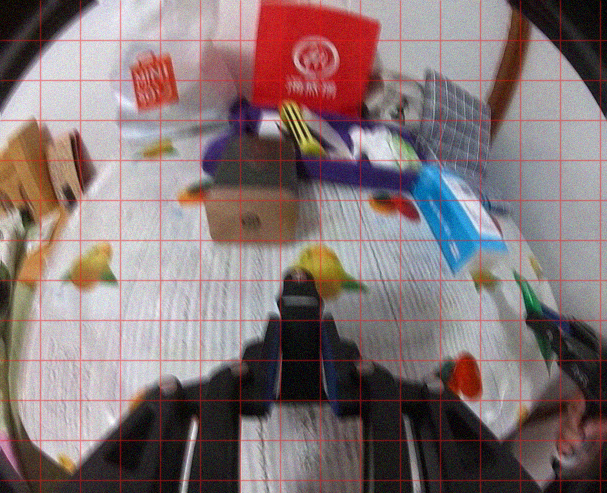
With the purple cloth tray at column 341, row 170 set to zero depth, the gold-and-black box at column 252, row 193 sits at -109 millimeters.
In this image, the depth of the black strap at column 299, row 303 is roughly 132 millimeters.
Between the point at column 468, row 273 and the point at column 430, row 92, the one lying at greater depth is the point at column 430, row 92.
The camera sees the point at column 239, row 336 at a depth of 172 millimeters.
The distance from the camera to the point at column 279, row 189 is 186 millimeters.
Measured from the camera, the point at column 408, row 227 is 282 millimeters away.
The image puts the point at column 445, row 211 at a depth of 253 millimeters.
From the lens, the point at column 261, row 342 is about 94 millimeters away.
